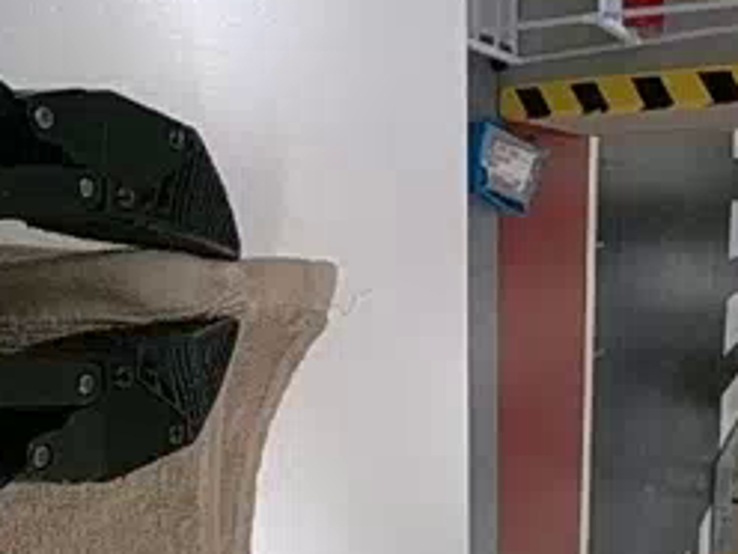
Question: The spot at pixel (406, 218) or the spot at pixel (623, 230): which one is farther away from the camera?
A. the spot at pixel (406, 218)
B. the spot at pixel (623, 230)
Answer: B

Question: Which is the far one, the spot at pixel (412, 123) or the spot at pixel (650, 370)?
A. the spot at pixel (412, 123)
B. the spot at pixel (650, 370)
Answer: B

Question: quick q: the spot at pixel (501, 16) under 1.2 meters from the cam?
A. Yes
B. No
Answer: B

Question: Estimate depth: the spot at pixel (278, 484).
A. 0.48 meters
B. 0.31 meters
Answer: B

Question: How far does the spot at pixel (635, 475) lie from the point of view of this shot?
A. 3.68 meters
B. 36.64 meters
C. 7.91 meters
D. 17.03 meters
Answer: A

